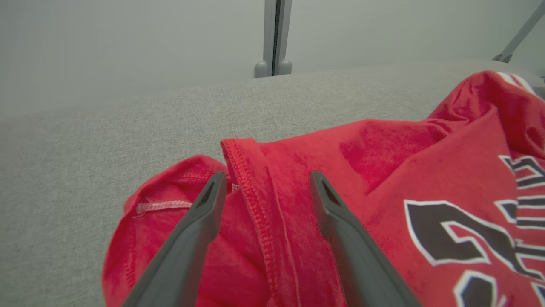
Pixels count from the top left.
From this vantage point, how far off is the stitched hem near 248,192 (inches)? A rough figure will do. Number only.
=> 4
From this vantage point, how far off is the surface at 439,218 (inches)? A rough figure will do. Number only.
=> 5
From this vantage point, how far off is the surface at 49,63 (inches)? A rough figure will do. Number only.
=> 17
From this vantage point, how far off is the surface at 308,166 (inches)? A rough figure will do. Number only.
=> 5
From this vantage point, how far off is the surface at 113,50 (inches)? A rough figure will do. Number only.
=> 18
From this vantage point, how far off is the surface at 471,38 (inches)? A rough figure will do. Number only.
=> 29
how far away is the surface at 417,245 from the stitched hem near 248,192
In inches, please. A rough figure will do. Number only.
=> 4
